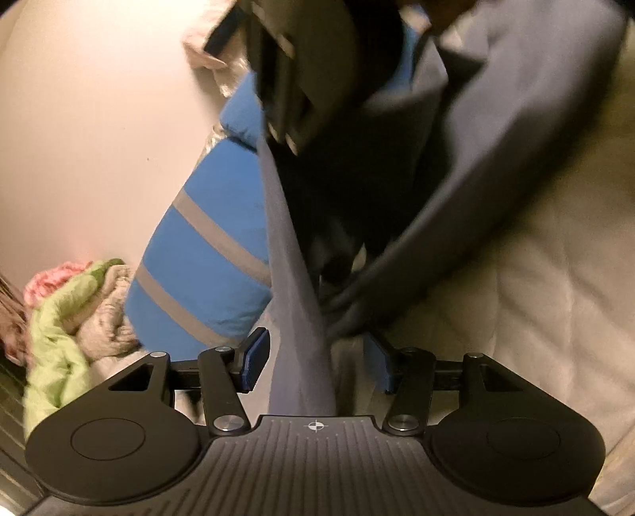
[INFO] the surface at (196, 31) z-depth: 49.6 centimeters
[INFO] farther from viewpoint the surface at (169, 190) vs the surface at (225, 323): the surface at (169, 190)
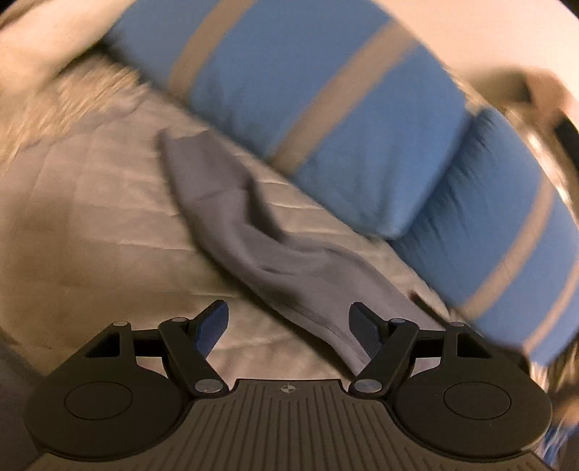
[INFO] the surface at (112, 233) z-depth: 18.7 centimeters
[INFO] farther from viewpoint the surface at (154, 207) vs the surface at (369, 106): the surface at (369, 106)
